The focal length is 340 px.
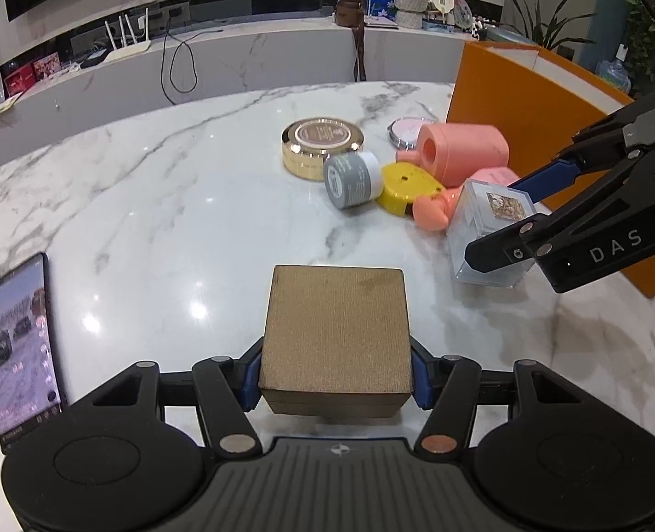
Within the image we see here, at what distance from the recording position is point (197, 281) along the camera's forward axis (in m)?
0.225

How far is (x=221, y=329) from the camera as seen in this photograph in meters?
0.203

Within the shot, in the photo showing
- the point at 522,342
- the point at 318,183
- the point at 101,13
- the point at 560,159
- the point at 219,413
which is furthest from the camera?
the point at 101,13

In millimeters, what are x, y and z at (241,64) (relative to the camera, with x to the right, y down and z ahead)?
(-337, -771, 1123)

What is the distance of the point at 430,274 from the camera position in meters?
0.233

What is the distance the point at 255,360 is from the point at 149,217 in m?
0.205

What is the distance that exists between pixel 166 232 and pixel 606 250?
28.2 centimetres

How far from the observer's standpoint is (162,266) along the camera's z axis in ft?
0.761

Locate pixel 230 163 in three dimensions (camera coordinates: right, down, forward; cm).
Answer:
(-9.4, -9.9, 31.2)

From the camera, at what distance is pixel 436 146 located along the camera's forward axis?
0.844 feet

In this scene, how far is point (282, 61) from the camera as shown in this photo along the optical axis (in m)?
1.148

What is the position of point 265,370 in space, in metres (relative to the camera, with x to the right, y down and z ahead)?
(-0.023, 0.039, 0.121)

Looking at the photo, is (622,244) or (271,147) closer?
(622,244)

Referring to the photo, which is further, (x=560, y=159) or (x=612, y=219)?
(x=560, y=159)

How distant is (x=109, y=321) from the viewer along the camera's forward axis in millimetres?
200

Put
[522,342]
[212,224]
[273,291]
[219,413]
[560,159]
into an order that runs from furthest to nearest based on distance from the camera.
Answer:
[212,224], [522,342], [560,159], [273,291], [219,413]

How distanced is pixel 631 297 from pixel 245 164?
388 millimetres

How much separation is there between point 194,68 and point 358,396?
136.0 cm

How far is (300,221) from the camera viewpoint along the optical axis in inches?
10.34

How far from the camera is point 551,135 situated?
24.7 centimetres

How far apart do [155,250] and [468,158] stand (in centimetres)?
26.3

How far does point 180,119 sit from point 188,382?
388mm
